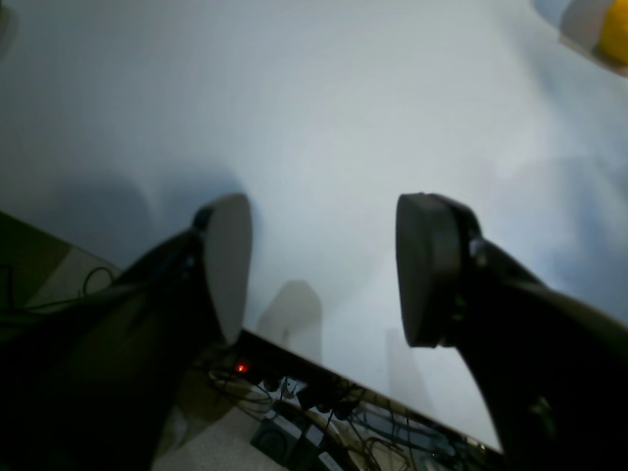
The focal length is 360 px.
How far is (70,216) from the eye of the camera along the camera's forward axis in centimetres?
20.4

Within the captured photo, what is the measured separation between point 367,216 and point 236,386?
0.804m

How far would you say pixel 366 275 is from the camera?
196mm

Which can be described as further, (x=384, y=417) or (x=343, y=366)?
(x=384, y=417)

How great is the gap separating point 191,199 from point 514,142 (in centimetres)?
19.6

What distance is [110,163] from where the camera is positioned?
210mm

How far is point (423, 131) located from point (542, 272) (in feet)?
0.356

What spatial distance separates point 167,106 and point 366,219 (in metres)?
0.138

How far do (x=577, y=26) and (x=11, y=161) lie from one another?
1.211ft

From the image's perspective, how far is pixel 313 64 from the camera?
0.226 m

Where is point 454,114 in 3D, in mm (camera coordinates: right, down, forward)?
(88, -75, 219)

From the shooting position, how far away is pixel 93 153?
0.212 metres

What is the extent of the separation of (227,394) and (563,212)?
85.8 cm

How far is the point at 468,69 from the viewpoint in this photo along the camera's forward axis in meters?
0.226

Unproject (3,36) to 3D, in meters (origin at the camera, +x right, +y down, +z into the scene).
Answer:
(-0.193, -0.123, 0.228)

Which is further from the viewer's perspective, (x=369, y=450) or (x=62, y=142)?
(x=369, y=450)

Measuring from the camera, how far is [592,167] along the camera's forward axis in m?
0.208

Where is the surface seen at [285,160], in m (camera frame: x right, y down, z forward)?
(-0.017, -0.045, 0.214)

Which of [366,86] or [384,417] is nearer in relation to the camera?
[366,86]

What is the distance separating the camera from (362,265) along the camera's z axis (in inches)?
7.79

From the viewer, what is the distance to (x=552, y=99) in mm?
219
